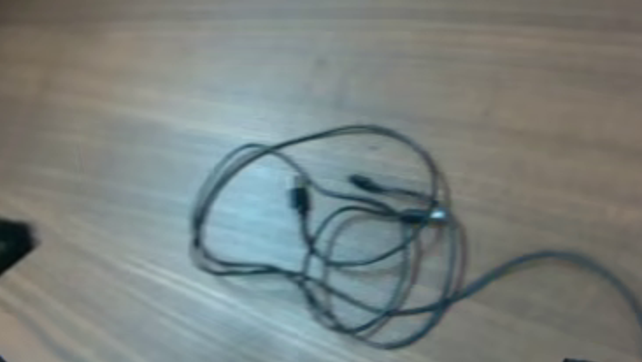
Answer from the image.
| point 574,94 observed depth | 43.9cm |
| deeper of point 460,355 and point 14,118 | point 14,118 |
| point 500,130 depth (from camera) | 44.8cm |
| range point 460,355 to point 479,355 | 1.3cm |
